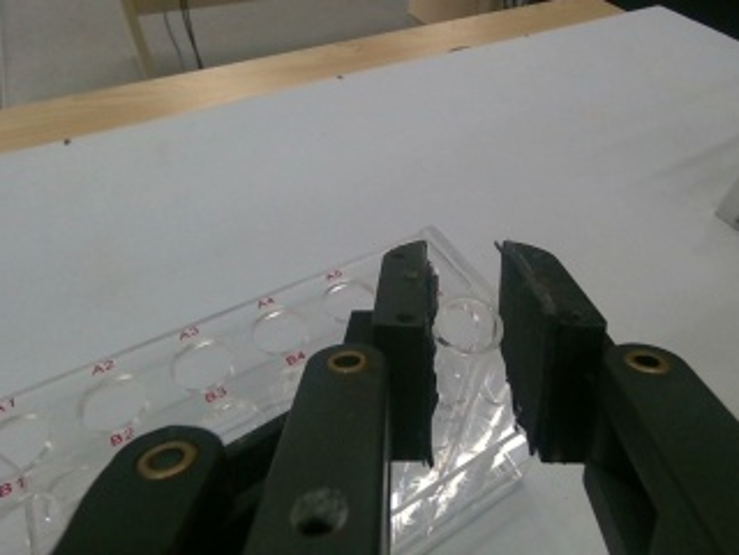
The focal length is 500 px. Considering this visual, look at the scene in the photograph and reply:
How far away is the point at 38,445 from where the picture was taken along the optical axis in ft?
0.441

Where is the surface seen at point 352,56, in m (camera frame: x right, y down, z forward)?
(-0.016, -0.209, 0.478)

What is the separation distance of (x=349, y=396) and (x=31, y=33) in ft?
8.358

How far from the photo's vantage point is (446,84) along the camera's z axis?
40.7 centimetres

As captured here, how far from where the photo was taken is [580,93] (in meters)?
0.400

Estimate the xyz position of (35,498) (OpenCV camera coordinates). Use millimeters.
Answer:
(-79, 53, 126)

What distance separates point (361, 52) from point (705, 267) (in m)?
0.359

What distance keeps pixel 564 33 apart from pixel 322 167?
1.044ft

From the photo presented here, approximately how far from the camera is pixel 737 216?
0.934ft

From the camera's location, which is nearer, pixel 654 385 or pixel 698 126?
pixel 654 385

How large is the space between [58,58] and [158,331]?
6.888 ft

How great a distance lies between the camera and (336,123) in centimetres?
36.4

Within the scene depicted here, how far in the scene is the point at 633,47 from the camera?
1.511 feet

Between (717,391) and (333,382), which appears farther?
(717,391)

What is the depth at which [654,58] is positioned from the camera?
44.6 cm

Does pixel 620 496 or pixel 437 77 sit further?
pixel 437 77

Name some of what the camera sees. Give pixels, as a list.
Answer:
- clear acrylic rack (213,382)

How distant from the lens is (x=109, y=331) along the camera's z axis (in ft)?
0.801
